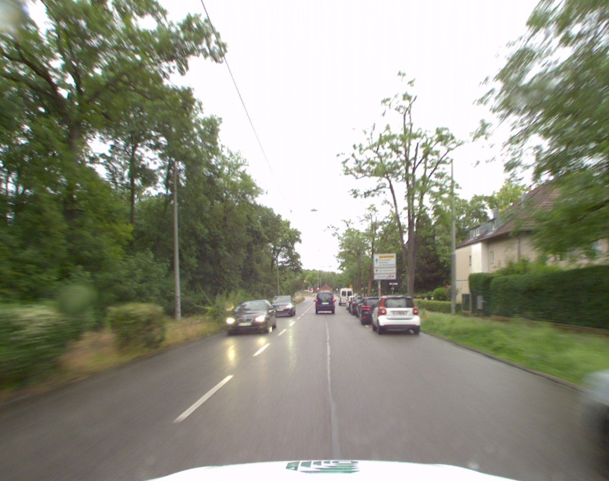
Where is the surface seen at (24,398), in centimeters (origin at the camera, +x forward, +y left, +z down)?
(744, 479, 268)

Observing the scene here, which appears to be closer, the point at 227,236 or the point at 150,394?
the point at 150,394

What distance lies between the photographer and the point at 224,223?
44.9 meters

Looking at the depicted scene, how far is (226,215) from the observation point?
4684 centimetres

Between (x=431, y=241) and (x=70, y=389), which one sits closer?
(x=70, y=389)

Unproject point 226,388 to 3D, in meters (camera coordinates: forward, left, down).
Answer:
(7.15, 1.29, 2.43)

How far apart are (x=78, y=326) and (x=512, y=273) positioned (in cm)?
1922

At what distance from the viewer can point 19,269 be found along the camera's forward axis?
19785 millimetres

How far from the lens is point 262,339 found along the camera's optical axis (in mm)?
15347

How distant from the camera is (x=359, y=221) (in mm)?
55009

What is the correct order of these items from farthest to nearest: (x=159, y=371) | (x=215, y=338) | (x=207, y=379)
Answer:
(x=215, y=338)
(x=159, y=371)
(x=207, y=379)

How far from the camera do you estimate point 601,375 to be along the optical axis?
3625mm

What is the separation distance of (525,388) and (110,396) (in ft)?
22.0

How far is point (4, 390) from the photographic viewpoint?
7.16 meters

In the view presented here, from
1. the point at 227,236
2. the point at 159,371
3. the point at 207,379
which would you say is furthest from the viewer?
the point at 227,236

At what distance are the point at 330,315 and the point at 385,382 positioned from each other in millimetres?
24613

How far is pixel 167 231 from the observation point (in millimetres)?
36765

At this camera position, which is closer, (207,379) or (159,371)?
(207,379)

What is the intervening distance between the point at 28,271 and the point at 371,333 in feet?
50.2

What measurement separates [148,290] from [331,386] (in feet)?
71.7

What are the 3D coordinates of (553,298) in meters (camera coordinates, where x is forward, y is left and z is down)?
(16.22, -9.35, 2.17)

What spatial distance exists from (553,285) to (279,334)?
10484 mm

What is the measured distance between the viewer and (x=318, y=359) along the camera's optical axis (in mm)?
10226
